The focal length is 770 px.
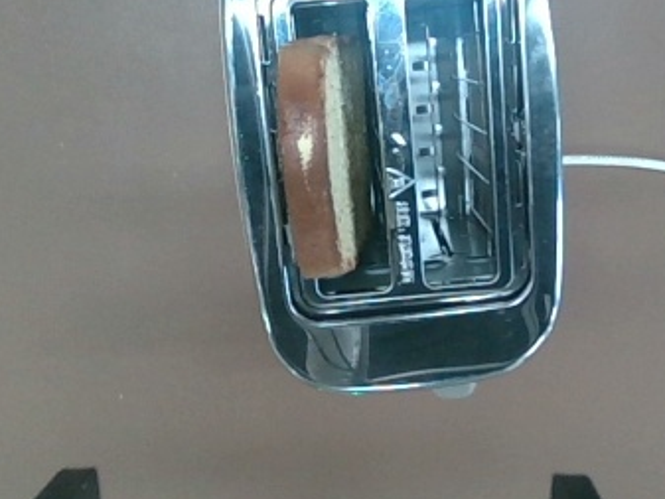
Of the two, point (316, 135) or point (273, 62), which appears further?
point (273, 62)

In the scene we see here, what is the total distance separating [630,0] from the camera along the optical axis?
50.7 cm

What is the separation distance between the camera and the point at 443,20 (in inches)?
13.51

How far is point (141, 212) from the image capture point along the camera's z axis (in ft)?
1.810

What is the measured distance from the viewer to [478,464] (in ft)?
1.945

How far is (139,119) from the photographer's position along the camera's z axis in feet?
1.758

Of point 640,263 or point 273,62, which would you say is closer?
point 273,62

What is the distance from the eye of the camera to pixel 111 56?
1.725 feet

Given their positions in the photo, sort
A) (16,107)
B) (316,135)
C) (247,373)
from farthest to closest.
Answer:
(247,373) > (16,107) > (316,135)

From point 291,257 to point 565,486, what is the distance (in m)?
0.227

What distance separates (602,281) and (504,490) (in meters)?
0.182

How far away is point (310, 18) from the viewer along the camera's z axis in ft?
1.137

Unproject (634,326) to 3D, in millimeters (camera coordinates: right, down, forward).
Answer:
(227, 58, 563)

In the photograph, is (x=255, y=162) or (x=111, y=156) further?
(x=111, y=156)

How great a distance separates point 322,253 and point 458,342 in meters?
0.095

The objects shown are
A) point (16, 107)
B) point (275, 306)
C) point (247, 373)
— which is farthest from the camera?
point (247, 373)

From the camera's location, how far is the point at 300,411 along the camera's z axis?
586mm

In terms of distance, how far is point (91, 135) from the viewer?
21.23 inches

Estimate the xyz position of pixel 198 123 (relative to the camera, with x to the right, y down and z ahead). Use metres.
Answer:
(-0.093, -0.088, 0.535)

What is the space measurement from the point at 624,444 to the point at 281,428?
0.873 feet

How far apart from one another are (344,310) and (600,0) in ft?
0.984

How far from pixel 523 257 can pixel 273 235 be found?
122mm

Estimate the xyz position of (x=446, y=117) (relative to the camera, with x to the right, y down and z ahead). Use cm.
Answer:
(5.4, -6.3, 35.7)
